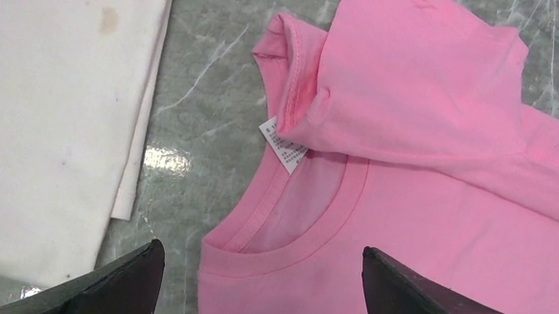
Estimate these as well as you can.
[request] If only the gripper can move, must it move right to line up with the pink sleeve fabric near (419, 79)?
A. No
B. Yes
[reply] B
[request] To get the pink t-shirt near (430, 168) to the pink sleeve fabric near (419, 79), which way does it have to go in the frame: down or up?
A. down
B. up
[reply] B
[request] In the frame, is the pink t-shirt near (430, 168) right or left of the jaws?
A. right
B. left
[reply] A
